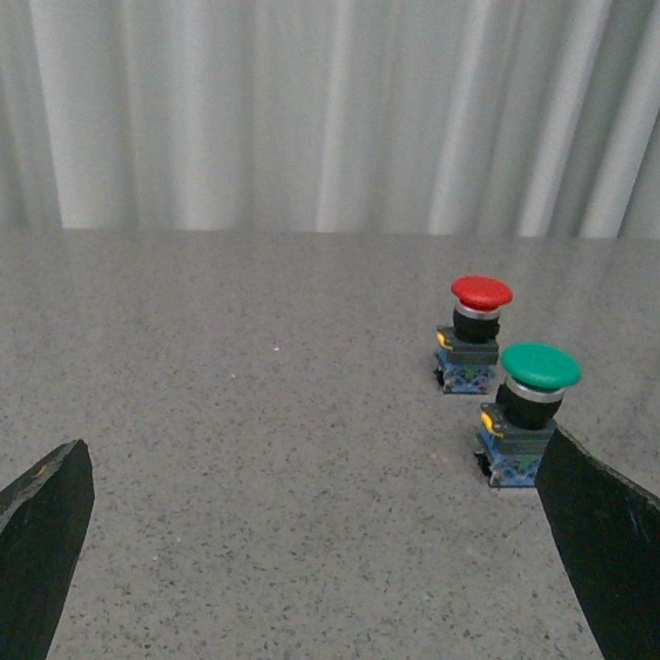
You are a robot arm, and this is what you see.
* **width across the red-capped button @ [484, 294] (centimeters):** 4
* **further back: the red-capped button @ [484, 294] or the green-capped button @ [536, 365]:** red-capped button
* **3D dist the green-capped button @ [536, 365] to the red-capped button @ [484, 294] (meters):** 0.08
